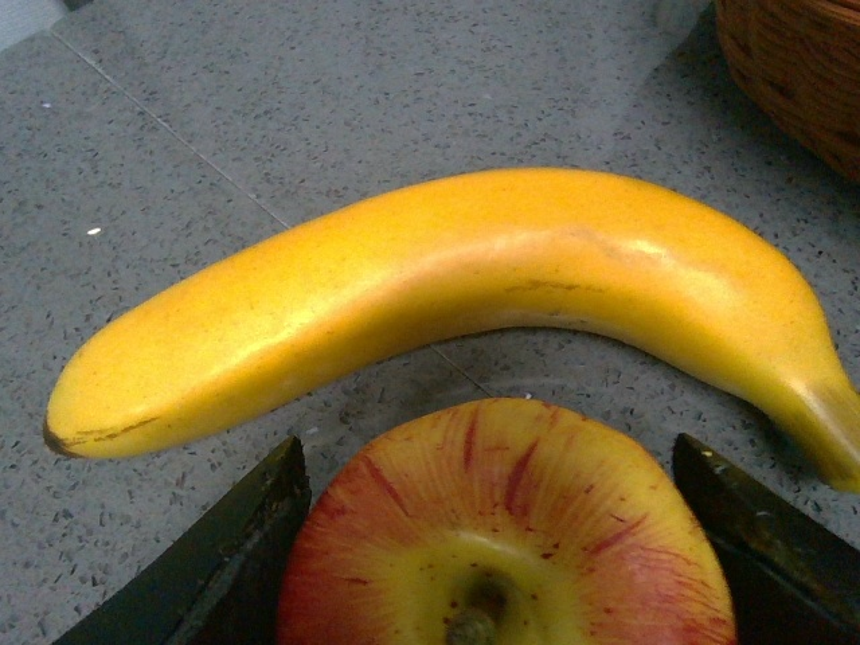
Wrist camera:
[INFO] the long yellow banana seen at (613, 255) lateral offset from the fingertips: Right: 32 mm.
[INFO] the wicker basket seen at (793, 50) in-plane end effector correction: Right: 93 mm; up: 63 mm.
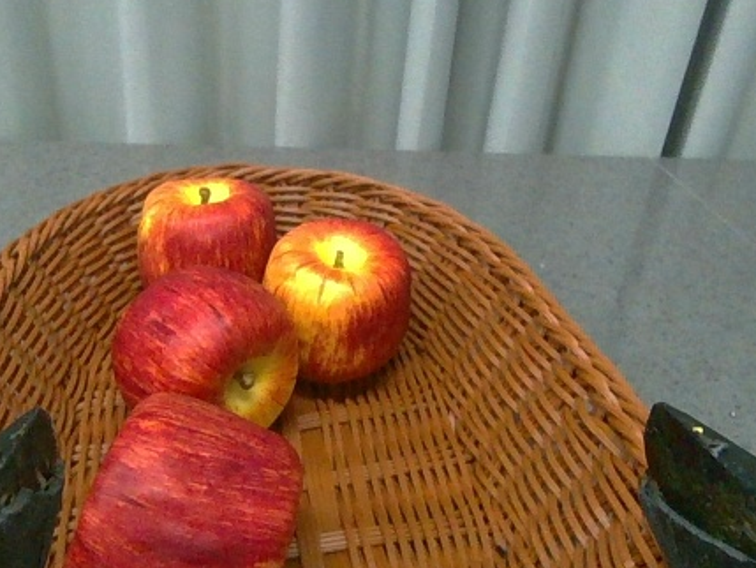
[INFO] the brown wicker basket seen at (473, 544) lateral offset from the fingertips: Right: 63 mm.
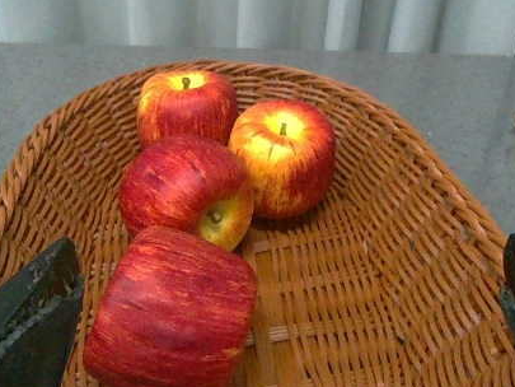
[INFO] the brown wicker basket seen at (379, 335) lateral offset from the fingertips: Right: 62 mm.
